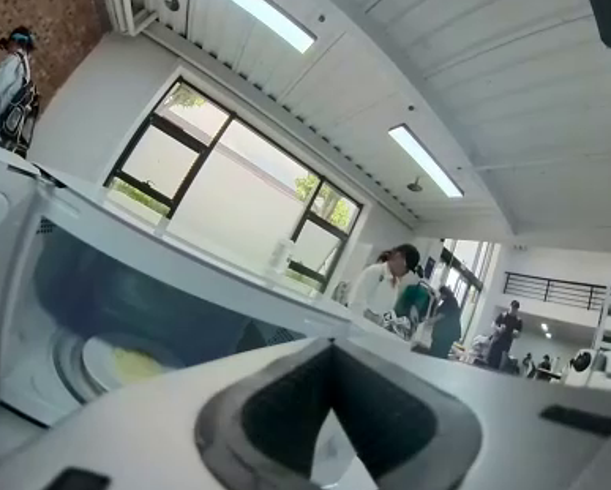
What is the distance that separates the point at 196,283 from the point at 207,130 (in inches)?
113.37

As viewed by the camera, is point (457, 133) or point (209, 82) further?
point (209, 82)

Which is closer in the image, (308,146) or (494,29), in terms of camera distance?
(494,29)

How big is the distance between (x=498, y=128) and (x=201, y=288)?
7.338ft

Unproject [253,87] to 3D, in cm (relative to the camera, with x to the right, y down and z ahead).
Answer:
(-63.1, -178.1, 237.6)

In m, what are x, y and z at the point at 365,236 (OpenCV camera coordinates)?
(0.880, -0.122, 3.419)

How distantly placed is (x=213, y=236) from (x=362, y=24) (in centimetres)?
250.0

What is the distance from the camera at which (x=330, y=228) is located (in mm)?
3356

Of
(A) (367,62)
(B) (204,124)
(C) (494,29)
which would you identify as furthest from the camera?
(B) (204,124)

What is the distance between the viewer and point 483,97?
1.24 m

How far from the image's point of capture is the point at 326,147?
286.9 centimetres

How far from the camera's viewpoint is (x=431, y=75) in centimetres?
130.5

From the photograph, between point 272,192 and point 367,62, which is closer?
point 367,62

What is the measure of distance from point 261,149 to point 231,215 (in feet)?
2.98

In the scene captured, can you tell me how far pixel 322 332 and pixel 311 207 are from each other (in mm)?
3028

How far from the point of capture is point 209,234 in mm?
2706

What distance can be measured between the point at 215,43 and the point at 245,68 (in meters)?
0.42

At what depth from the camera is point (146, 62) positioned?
191.2 centimetres

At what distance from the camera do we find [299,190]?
3.11 meters

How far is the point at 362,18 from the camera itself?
107.3 centimetres

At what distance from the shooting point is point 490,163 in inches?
70.01

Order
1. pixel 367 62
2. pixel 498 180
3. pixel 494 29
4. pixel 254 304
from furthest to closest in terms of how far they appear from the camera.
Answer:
pixel 498 180
pixel 367 62
pixel 494 29
pixel 254 304

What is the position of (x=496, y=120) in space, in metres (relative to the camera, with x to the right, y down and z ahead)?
(1.470, -0.944, 1.353)
